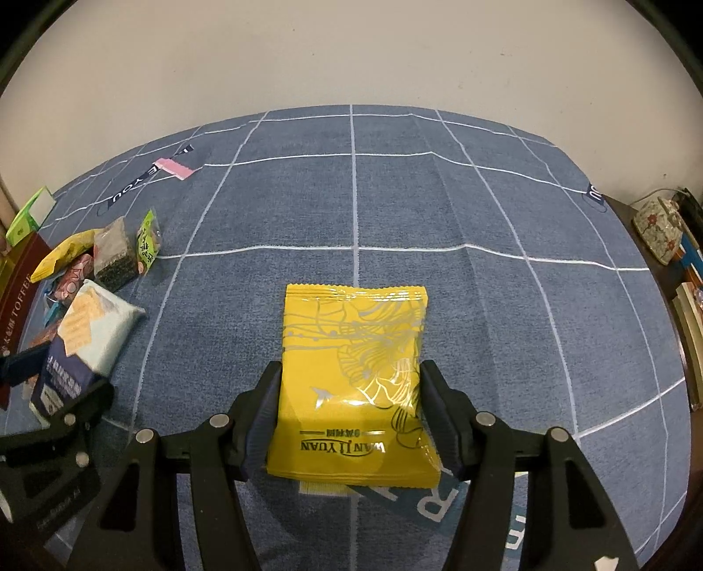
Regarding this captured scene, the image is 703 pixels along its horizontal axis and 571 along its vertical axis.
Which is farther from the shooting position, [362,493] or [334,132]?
[334,132]

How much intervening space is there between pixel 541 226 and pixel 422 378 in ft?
0.599

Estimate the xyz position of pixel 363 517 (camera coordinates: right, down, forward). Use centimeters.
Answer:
(0.6, 9.2, 8.7)

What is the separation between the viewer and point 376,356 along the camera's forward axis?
11.4cm

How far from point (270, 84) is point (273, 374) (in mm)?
405

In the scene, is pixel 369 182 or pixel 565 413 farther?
pixel 369 182

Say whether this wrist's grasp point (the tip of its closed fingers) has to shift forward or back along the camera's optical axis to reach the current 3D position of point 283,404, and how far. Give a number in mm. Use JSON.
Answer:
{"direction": "back", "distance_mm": 28}

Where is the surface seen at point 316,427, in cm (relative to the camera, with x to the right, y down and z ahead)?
(-1.3, 5.0, 9.8)

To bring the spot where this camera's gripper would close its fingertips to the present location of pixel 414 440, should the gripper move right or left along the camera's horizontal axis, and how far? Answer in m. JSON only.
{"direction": "right", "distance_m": 0.025}

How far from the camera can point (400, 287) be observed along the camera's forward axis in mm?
138

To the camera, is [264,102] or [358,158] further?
[264,102]

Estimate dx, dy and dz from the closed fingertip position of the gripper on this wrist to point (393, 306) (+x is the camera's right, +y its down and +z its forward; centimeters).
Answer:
(2.0, -3.3, 0.1)

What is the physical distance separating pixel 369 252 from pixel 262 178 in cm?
13.1

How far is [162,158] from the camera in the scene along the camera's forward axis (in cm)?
27.7

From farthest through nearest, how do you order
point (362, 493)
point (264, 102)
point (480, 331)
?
point (264, 102) > point (480, 331) > point (362, 493)

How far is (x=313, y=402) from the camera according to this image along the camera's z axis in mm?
102

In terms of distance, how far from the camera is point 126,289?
0.507ft

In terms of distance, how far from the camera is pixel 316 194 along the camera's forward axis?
0.200 metres

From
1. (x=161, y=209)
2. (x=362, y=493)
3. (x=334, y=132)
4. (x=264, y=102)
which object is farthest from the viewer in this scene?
(x=264, y=102)

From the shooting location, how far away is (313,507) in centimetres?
9.0

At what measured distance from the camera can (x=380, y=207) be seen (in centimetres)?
19.0

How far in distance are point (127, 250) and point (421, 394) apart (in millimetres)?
209

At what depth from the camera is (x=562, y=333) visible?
13.1cm

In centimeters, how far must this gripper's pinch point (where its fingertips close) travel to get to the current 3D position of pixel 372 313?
3.1

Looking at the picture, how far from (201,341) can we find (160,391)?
0.039 m

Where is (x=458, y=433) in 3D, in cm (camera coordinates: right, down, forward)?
(3.2, 4.0, 6.9)

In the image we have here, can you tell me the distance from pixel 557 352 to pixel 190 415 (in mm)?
207
